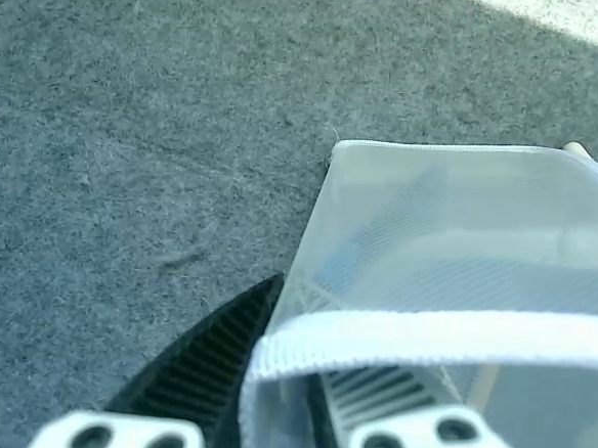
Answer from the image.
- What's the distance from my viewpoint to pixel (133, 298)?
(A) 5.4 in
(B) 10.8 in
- B
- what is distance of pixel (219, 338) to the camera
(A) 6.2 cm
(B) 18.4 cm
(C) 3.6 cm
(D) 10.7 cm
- D
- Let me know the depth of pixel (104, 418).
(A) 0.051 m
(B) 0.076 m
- B
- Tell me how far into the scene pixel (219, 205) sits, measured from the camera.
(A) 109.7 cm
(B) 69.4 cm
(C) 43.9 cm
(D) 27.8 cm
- D
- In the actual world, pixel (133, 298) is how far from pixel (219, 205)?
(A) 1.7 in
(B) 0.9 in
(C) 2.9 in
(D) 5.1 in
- C
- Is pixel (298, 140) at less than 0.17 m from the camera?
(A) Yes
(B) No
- B
